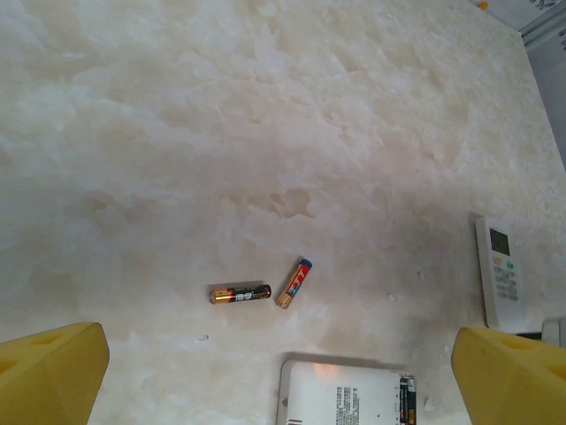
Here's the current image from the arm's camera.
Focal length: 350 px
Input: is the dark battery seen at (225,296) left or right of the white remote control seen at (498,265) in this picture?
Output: left
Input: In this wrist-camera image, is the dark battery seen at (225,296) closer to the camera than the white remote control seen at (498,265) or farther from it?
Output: closer
